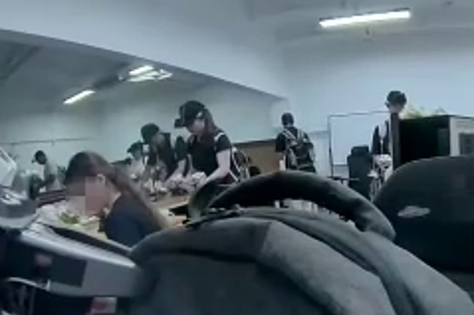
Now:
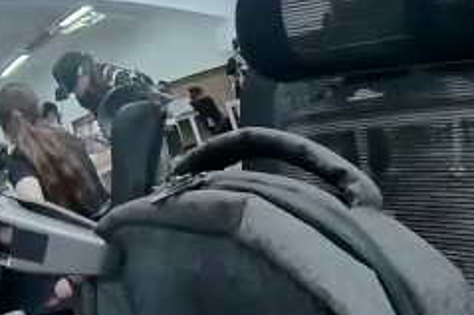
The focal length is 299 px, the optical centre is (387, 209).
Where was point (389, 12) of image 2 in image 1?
[469, 243]
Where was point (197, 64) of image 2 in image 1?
[247, 134]
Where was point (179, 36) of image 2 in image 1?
[234, 106]
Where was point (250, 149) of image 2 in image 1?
moved
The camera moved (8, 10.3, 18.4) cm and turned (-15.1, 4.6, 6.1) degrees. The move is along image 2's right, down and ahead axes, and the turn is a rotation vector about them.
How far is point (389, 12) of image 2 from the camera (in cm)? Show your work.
In image 1: (469, 243)
Lens distortion: too large to triangulate
Depth by eye ~ 24.2 cm
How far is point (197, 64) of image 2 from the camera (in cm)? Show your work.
In image 1: (247, 134)
Lens distortion: too large to triangulate
Depth by eye ~ 448.5 cm
